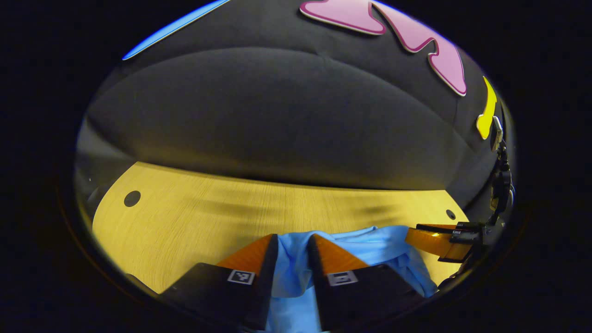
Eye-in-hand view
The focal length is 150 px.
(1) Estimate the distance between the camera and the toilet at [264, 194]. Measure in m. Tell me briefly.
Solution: I can't see the toilet here.
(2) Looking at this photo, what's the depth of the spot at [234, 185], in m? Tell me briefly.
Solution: Looks like 0.246 metres.
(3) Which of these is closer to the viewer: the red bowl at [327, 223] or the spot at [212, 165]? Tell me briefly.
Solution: I don't see a red bowl.
